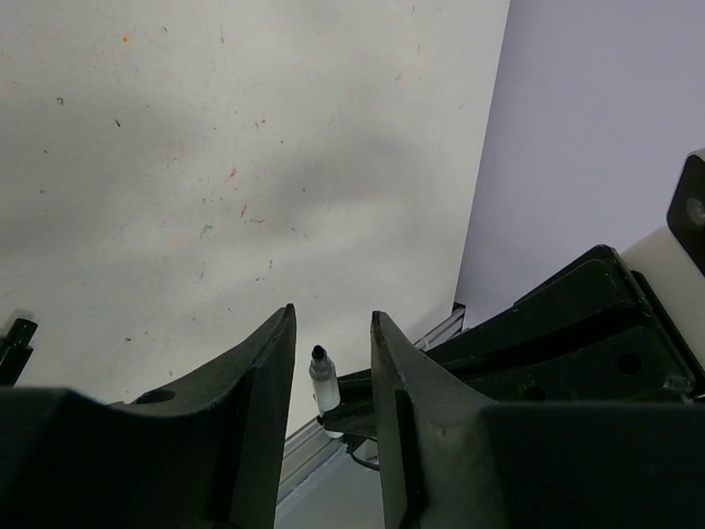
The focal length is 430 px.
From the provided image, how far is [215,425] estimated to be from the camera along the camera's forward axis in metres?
0.064

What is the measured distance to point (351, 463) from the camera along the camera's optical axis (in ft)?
1.688

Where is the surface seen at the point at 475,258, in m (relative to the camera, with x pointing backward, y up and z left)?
(-0.785, 0.016, -0.226)

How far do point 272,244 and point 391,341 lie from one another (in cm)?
22.6

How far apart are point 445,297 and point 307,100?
0.462 metres

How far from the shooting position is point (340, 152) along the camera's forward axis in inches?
14.42

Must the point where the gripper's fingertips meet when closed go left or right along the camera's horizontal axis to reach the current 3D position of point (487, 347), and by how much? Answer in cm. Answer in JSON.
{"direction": "right", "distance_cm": 5.9}

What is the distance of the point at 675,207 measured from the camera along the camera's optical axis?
15.8 cm

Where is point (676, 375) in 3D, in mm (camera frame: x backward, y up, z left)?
(-135, -34, -103)

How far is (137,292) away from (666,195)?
0.691 meters

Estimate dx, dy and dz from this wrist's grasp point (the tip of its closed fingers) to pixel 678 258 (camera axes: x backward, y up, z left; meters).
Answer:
(-0.009, 0.021, -0.128)

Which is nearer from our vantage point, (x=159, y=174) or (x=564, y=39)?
(x=159, y=174)

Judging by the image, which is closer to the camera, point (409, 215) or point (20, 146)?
point (20, 146)

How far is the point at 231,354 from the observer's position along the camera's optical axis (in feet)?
0.333

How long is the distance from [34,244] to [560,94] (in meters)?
0.709

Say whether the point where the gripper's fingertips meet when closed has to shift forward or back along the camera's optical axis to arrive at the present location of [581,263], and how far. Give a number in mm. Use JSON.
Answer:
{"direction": "forward", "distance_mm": 21}

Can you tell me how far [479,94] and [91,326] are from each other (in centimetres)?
56.8

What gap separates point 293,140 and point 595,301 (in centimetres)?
23.1

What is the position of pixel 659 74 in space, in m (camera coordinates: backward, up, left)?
(-0.590, 0.267, -0.427)

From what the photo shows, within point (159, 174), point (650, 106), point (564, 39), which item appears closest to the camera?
point (159, 174)

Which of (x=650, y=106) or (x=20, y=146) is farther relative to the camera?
(x=650, y=106)

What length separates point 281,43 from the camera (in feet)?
0.919

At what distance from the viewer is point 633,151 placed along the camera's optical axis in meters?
0.622

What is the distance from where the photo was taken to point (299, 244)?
350mm

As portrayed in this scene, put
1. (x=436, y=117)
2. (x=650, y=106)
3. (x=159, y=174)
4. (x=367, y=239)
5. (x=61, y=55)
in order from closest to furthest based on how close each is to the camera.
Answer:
(x=61, y=55) < (x=159, y=174) < (x=367, y=239) < (x=436, y=117) < (x=650, y=106)

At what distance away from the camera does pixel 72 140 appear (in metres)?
0.193

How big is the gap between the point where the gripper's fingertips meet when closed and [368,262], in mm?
309
